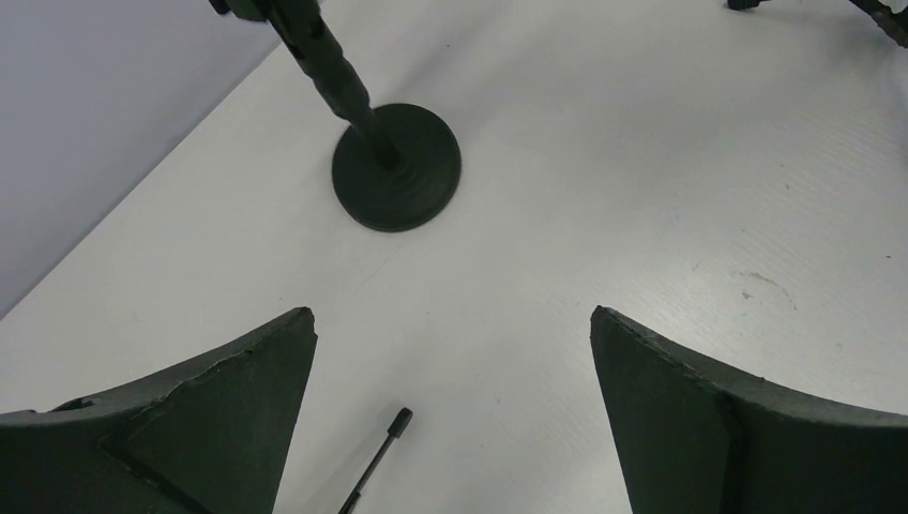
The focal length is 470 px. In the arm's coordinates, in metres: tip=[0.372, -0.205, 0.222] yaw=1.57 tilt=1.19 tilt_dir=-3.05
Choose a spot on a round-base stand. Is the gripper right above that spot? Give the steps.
Round-base stand: at (396, 166)
Spot straight below the gripper: (518, 368)
Offset right in the picture ≈ -0.093 m
Offset up in the picture ≈ 0.162 m
Picture right, in the arm's axes = (cos(yaw), sin(yaw)) = (cos(1.57), sin(1.57)) = (0.001, 1.000)
Picture up, in the arm's axes = (-sin(yaw), cos(yaw)) = (-1.000, 0.001)
Move = offset right × picture right + offset up × picture up = -0.093 × (0.001, 1.000) + 0.162 × (-1.000, 0.001) = (-0.162, -0.093) m
Target = tip + move = (0.372, -0.205) + (-0.162, -0.093) = (0.210, -0.298) m
Length of the move = √((-0.162)² + (-0.093)²) = 0.187 m
Lined up (within 0.02 m)? 0.187 ≥ 0.02, so no
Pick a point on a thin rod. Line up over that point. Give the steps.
Thin rod: at (373, 466)
Spot straight below the gripper: (518, 368)
Offset right in the picture ≈ -0.103 m
Offset up in the picture ≈ -0.068 m
Picture right, in the arm's axes = (cos(yaw), sin(yaw)) = (cos(1.57), sin(1.57)) = (0.001, 1.000)
Picture up, in the arm's axes = (-sin(yaw), cos(yaw)) = (-1.000, 0.001)
Move = offset right × picture right + offset up × picture up = -0.103 × (0.001, 1.000) + (-0.068) × (-1.000, 0.001) = (0.068, -0.103) m
Target = tip + move = (0.372, -0.205) + (0.068, -0.103) = (0.440, -0.308) m
Length of the move = √(0.068² + (-0.103)²) = 0.123 m
Lined up before moving (within 0.02 m)? 0.123 ≥ 0.02, so no
